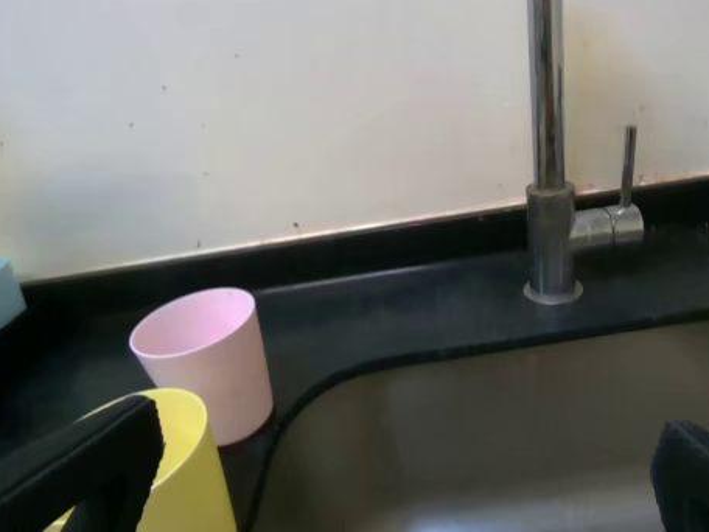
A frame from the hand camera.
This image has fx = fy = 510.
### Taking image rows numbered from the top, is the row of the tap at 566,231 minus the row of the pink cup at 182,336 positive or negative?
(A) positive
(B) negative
(B)

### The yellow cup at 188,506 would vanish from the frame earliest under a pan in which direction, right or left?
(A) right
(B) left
(A)

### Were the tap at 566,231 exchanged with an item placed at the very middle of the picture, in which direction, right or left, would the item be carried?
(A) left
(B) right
(B)

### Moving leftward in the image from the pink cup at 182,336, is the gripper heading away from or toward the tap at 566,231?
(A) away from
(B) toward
(A)

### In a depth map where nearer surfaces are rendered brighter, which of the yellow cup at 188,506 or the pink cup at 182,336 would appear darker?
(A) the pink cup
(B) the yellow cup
(A)

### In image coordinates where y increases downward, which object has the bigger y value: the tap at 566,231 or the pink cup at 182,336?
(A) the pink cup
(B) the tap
(A)

